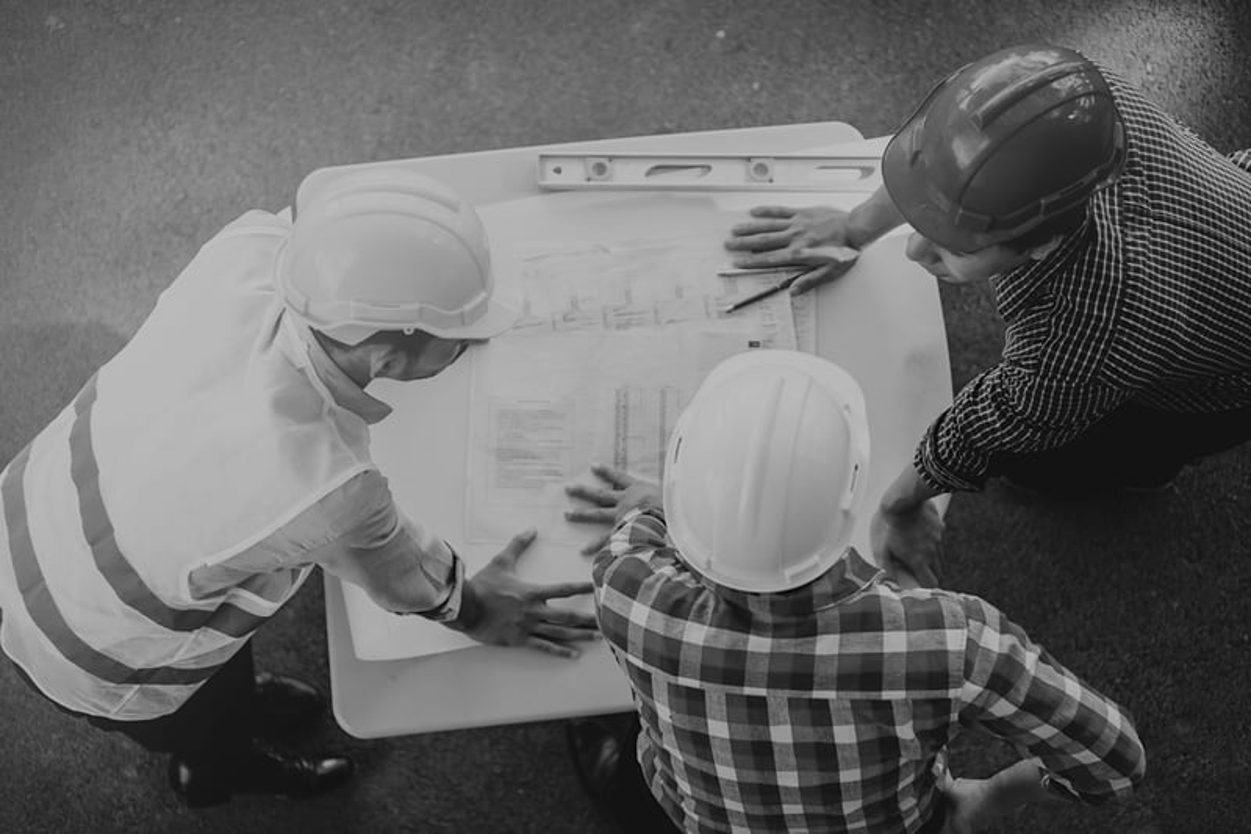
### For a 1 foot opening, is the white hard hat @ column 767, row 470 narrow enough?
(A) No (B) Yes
B

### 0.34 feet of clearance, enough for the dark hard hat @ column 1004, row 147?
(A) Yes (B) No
B

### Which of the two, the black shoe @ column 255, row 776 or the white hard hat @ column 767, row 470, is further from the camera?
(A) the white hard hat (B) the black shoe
B

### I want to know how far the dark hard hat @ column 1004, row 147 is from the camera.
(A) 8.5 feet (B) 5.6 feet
B

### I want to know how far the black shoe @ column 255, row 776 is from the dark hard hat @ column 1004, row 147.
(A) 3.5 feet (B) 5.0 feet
B

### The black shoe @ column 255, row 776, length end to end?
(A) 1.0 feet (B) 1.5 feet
A

